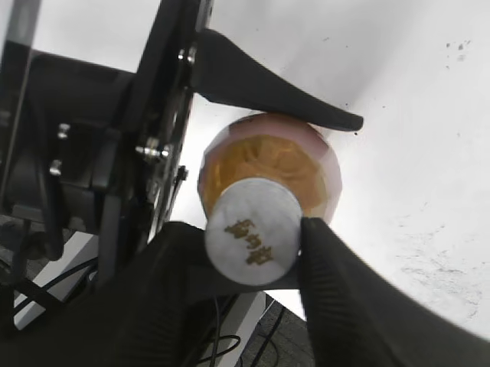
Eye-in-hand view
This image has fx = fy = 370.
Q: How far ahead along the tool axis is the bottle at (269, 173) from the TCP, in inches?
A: 1.1in.
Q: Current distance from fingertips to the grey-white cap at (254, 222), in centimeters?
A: 1.7cm, roughly.
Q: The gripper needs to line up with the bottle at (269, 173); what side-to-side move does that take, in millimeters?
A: Roughly 11mm to the right for the bottle at (269, 173).
